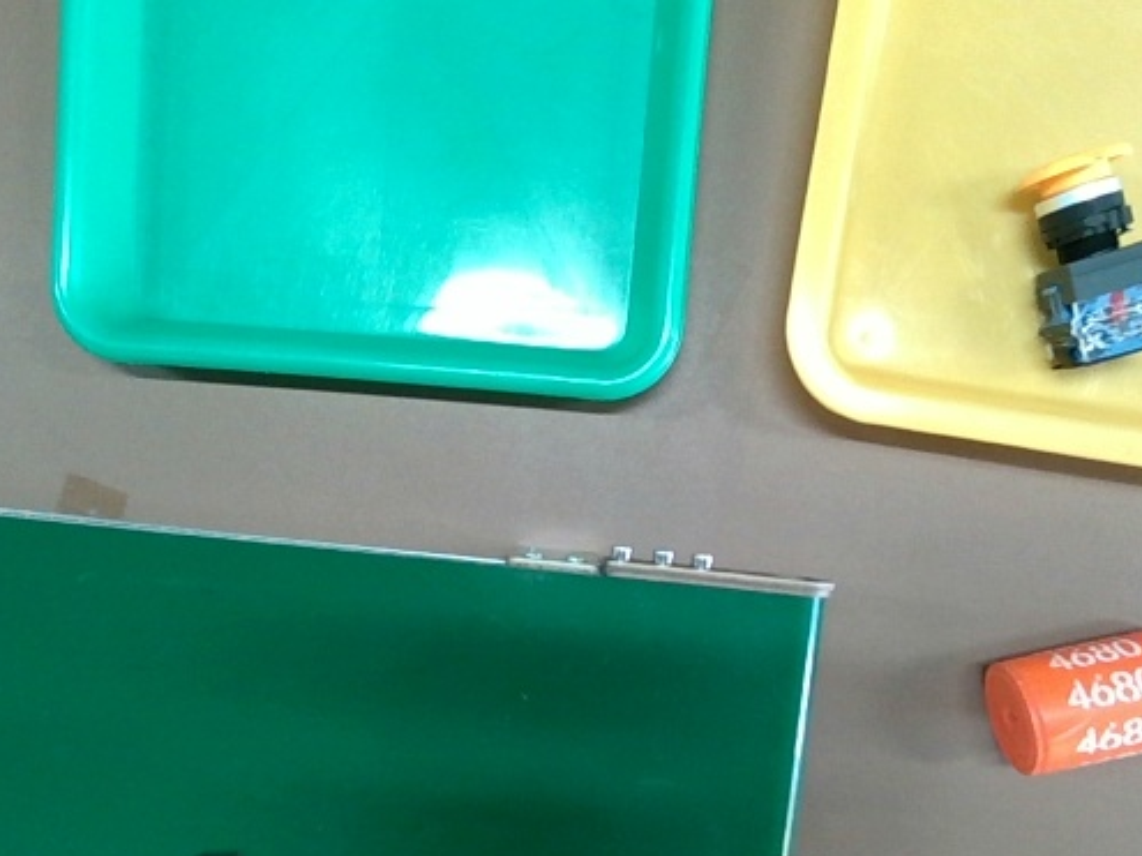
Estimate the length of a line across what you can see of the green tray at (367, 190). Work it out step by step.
Physical size ≈ 25.3 cm
Edges: (56, 178), (692, 202)
Size in the image = √((692 - 56)² + (202 - 178)²) = 636 px
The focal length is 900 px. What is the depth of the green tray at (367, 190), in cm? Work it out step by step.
Distance from the camera = focal length × physical size / size in the image = 900 × 25.3 / 636 = 35.8 cm
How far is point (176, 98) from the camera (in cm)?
37.1
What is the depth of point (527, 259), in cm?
37.0
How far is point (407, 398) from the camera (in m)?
0.378
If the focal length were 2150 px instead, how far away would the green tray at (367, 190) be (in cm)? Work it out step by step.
Distance from the camera = focal length × physical size / size in the image = 2150 × 25.3 / 636 = 85.5 cm
